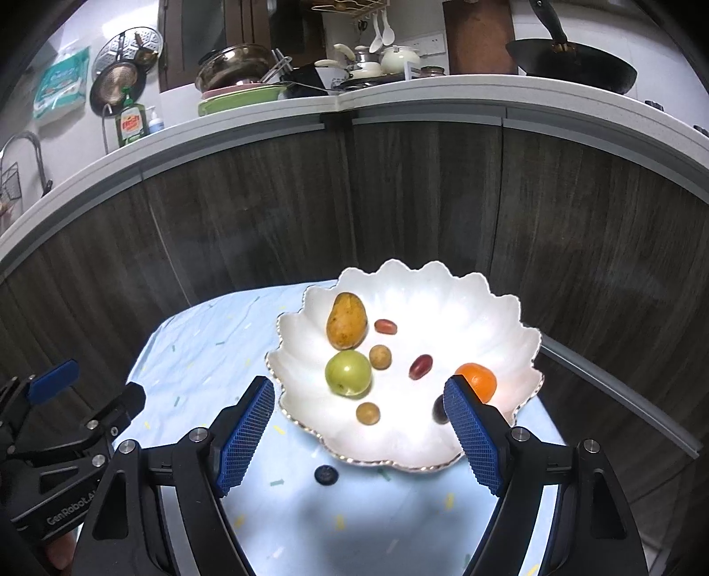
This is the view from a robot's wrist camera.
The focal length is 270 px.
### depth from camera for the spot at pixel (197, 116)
About 26.3 inches.

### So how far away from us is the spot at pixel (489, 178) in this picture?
About 13.6 inches.

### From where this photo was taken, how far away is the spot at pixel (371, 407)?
The depth is 9.8 inches.

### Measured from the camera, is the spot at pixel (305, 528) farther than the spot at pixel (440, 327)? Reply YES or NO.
NO.

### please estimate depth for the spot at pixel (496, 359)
10.9 inches from the camera.

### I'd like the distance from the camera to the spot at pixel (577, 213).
About 10.1 inches.

